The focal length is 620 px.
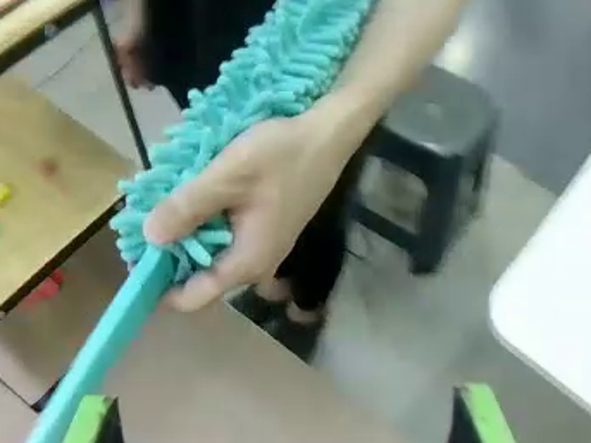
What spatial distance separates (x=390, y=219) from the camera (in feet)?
5.13

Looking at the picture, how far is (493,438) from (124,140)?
6.041 ft

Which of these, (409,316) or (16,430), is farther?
(409,316)

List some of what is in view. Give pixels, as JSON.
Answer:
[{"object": "handle", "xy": [93, 366]}, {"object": "teal duster", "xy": [261, 90]}]

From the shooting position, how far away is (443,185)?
1.31 meters

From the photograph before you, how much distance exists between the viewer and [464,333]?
4.924ft

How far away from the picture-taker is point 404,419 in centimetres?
138.9

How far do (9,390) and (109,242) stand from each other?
19.0 centimetres

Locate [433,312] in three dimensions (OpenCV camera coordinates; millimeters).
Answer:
(349, 230, 1535)

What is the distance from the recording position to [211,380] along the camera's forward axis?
562mm

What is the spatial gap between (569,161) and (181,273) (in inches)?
67.75

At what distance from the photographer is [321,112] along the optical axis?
381 millimetres

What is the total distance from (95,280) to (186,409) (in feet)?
0.56

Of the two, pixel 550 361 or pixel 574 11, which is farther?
pixel 574 11

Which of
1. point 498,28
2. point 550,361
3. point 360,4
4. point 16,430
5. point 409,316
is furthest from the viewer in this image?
point 498,28

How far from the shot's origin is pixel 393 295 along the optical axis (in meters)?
1.56

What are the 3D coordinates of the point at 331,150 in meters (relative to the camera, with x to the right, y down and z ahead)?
(0.022, -0.043, 0.379)

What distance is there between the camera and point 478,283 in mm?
1577
